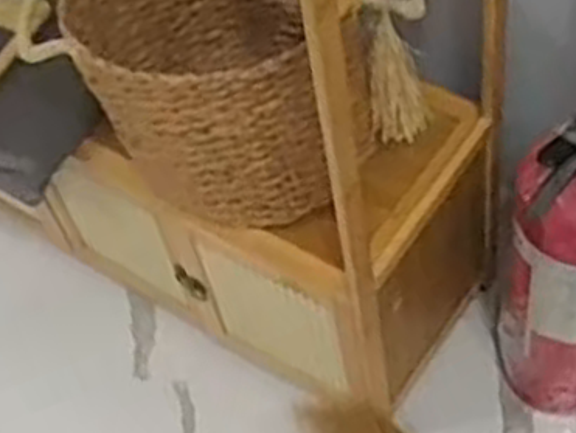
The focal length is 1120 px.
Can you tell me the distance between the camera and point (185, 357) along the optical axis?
4.740 ft

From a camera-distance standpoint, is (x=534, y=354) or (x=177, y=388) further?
(x=177, y=388)

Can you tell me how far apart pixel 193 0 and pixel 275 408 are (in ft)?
1.645

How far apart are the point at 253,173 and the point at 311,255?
10.9cm

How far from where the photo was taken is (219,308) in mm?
1325

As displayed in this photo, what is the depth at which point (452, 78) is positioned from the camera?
48.25 inches

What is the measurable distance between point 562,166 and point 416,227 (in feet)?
0.524

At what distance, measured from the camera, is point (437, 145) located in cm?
117.9

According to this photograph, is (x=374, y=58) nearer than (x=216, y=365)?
Yes

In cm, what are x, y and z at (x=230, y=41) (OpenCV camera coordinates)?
(-6.4, -19.5, 125.8)

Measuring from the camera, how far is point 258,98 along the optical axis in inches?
38.67

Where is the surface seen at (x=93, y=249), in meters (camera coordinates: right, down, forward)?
(-0.252, 0.043, 1.460)

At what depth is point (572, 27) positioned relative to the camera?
112.3 cm

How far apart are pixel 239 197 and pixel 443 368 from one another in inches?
19.24

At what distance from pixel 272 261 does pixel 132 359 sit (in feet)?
1.329

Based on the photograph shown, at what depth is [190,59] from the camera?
1.275m

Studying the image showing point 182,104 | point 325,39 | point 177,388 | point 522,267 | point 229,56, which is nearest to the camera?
point 325,39

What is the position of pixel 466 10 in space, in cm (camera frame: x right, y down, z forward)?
(18.7, -21.6, 117.7)

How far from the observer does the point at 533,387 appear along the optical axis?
130.8 centimetres

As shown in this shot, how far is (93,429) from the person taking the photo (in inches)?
55.42

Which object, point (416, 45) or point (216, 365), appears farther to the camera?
point (216, 365)

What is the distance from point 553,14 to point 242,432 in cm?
62.1

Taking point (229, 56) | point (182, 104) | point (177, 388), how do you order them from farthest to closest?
point (177, 388) > point (229, 56) > point (182, 104)
